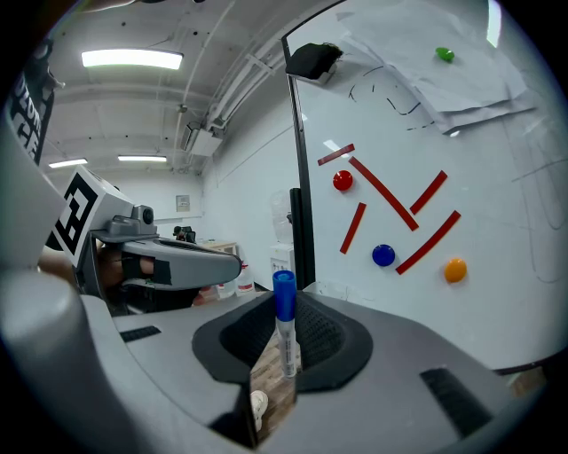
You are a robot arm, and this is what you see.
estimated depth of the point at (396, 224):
0.14 m
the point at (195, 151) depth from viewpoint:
2.61 m
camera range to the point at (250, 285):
1.76 m
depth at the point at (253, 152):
1.90 m
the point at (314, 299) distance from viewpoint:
0.09 m
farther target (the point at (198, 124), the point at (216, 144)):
The point at (216, 144)
